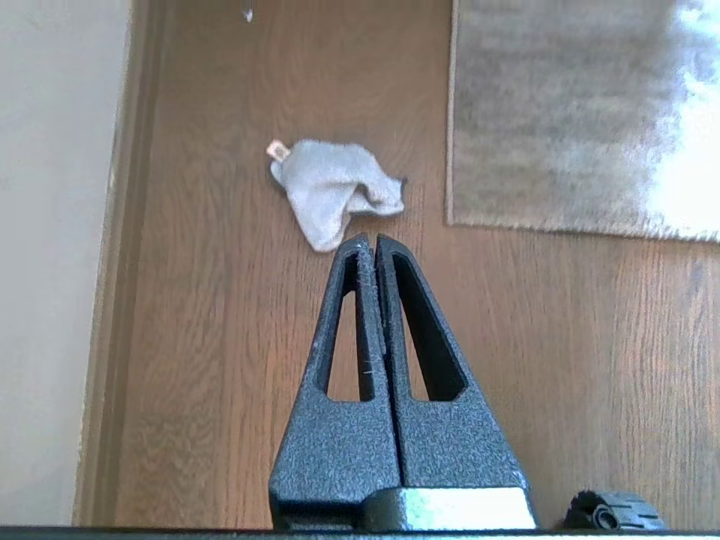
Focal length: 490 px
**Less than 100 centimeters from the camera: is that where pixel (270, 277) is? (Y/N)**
Y

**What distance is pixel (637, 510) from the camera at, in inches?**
21.3 inches

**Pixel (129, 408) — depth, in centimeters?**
59.8 centimeters

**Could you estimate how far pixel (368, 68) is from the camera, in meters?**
0.676 meters

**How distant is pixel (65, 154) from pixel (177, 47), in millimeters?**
282 millimeters

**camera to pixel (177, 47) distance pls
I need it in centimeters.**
65.7 centimeters

